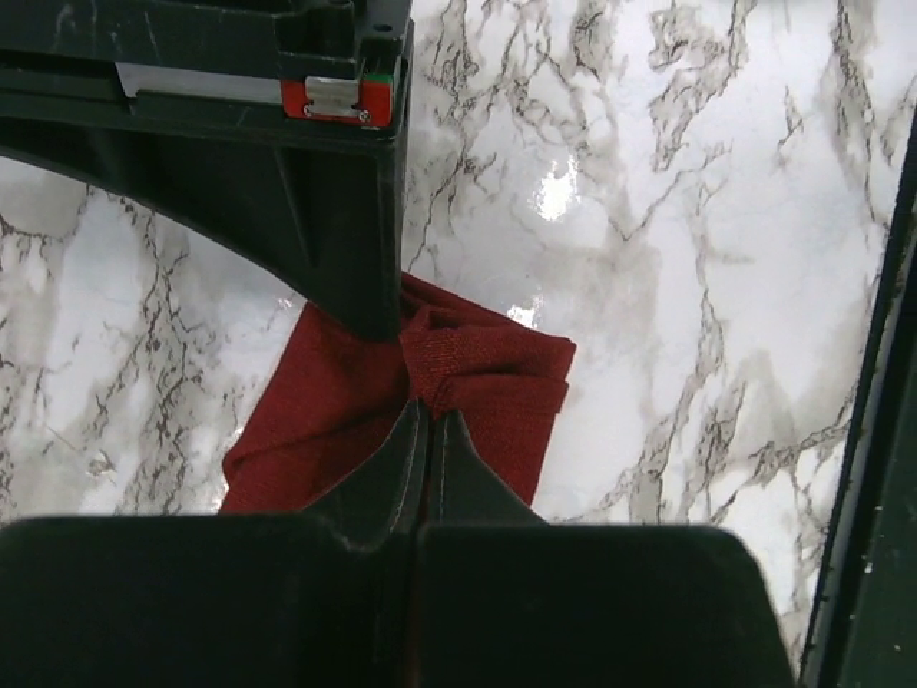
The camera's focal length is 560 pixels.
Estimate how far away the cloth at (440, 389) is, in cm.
18.1
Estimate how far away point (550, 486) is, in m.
0.208
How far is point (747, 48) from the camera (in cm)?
23.2
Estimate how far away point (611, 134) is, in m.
0.217
